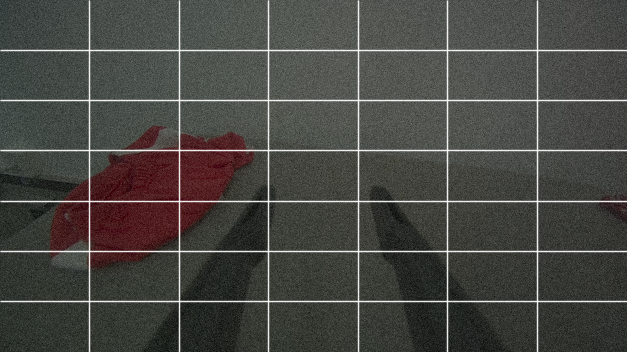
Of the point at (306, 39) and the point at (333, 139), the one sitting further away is the point at (333, 139).
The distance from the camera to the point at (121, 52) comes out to 0.57 m.
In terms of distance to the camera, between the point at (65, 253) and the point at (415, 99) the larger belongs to the point at (415, 99).
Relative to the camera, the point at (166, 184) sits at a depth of 0.27 m.
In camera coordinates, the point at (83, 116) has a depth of 0.65 m.
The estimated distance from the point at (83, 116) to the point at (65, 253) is 0.69 m.
